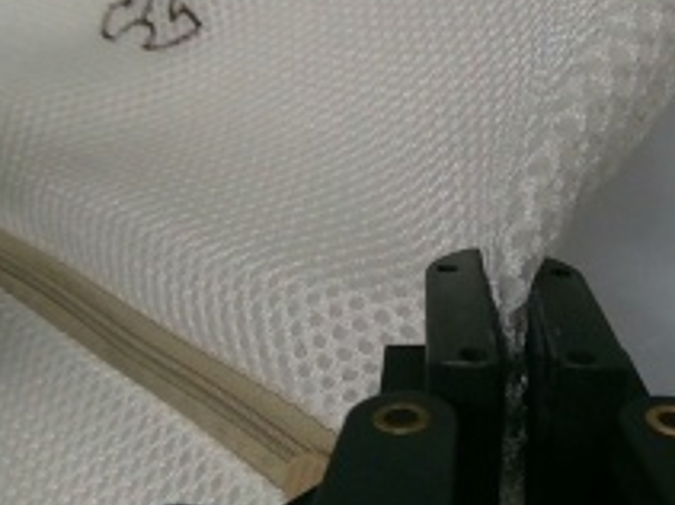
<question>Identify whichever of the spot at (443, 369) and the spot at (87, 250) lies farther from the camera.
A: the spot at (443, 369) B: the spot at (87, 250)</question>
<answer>B</answer>
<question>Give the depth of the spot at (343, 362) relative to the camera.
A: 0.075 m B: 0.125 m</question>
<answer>B</answer>
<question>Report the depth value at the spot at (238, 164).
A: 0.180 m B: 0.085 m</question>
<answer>A</answer>
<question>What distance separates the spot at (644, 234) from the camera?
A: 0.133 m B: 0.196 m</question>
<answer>A</answer>
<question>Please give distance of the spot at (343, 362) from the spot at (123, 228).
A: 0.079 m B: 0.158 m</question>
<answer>A</answer>
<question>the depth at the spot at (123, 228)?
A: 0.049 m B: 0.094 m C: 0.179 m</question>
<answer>C</answer>
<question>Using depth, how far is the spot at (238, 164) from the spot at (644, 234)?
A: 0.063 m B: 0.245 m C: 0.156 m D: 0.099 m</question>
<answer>D</answer>
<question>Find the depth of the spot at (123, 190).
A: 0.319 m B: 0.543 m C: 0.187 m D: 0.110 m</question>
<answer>C</answer>
